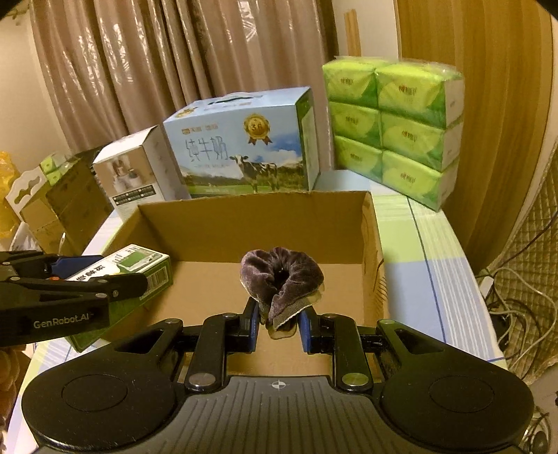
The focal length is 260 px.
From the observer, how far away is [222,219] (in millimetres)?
347

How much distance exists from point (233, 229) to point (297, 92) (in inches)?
10.56

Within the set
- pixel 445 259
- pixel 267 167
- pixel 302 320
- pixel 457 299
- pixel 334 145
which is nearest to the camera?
pixel 302 320

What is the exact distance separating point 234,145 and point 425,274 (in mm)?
378

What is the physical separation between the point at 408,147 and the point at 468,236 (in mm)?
478

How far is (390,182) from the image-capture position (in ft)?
1.557

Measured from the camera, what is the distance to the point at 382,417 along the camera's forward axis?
4.4cm

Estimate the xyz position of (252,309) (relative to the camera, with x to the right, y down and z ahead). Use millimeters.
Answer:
(-11, 30, 113)

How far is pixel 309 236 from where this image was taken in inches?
13.55

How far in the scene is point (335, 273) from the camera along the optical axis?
1.192 ft

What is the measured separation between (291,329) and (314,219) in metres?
0.220

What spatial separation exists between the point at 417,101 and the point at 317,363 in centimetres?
39.3

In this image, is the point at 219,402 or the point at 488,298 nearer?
the point at 219,402

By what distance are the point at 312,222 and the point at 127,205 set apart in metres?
0.422

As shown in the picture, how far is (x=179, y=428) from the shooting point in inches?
1.55

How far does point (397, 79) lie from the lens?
0.318 m

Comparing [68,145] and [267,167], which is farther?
[68,145]

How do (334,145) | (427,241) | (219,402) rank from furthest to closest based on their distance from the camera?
(334,145) > (427,241) > (219,402)

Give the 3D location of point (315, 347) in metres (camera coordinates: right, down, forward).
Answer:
(0.014, 0.039, 0.090)

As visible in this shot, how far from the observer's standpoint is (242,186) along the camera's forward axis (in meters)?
0.501

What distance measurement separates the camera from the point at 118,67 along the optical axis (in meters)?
0.997

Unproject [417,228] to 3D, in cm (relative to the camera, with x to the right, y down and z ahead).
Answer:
(23.8, -2.3, 40.2)
